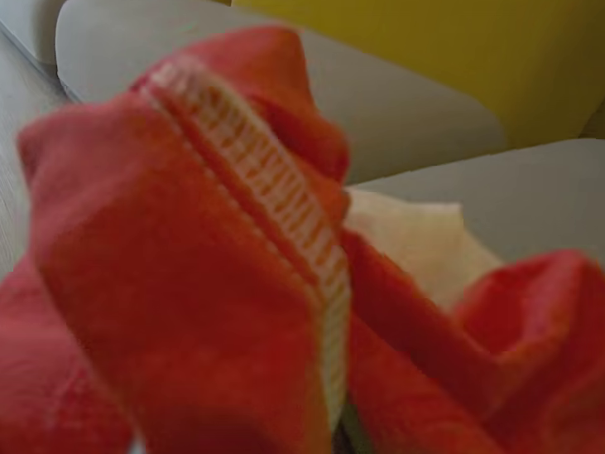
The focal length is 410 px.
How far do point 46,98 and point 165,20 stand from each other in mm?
671

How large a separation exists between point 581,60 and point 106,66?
968mm

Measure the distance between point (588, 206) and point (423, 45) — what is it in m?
0.61

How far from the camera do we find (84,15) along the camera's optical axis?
94.4 centimetres

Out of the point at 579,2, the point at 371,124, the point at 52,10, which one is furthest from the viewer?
the point at 52,10

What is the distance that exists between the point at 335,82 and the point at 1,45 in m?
1.77

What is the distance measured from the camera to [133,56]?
76.9cm

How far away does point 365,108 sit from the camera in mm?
583

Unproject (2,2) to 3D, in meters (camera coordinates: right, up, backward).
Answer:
(-1.196, 0.902, -1.471)

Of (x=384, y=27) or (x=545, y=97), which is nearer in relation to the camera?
(x=545, y=97)

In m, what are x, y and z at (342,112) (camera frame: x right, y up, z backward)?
(0.052, 0.152, -0.555)

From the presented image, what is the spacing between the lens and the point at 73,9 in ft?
3.26

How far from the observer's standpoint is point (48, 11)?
1.16 metres

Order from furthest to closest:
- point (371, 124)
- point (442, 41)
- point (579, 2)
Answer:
point (442, 41)
point (579, 2)
point (371, 124)

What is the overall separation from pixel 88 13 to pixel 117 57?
0.825 feet

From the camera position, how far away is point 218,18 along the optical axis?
36.78 inches

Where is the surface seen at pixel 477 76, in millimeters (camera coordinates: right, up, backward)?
(363, 315, -903)

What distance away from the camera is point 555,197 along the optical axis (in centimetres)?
48.7

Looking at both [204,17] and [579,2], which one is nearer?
[579,2]

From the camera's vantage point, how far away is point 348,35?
106.9 centimetres

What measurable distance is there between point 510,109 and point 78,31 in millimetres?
1016

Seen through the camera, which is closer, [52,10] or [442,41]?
[442,41]

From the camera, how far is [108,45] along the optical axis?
839 mm
